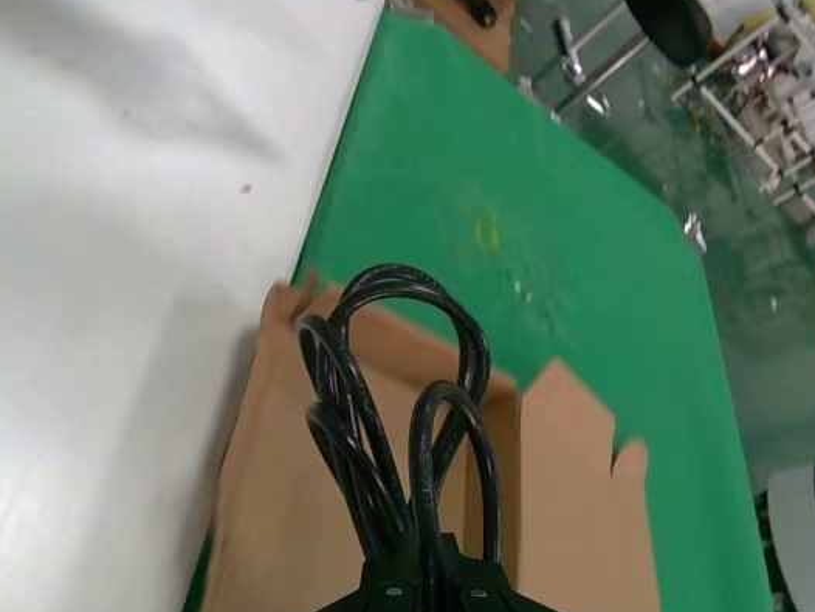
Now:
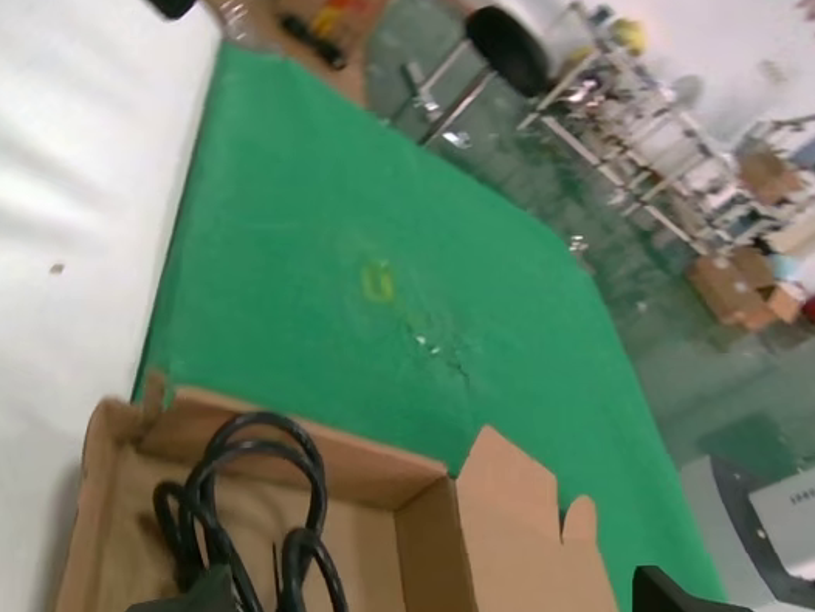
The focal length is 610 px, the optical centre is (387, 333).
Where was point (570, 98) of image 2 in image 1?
[737, 68]
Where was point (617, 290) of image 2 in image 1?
[752, 283]
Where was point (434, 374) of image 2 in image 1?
[524, 316]
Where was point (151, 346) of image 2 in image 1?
[305, 255]
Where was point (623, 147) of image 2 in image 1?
[787, 128]
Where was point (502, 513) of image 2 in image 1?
[558, 432]
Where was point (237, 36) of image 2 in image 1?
[398, 4]
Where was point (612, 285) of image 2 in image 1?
[748, 278]
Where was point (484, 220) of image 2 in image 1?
[598, 190]
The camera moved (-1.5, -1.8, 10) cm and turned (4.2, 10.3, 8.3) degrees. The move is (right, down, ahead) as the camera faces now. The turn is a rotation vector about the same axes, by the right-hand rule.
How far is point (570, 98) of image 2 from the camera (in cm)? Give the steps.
Match in image 1: (737, 68)
Lens distortion: small
Corrected for the turn = (737, 68) rotated by (-4.2, -10.3, -8.3) degrees = (563, 102)
Disparity in x = 563 − 570 = -7 px, too small to triangulate
Depth by eye ≈ 452.6 cm
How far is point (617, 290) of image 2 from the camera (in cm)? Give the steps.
Match in image 1: (752, 283)
Lens distortion: small
Corrected for the turn = (752, 283) rotated by (-4.2, -10.3, -8.3) degrees = (608, 290)
Disparity in x = 608 − 617 = -9 px, too small to triangulate
Depth by eye ≈ 364.6 cm
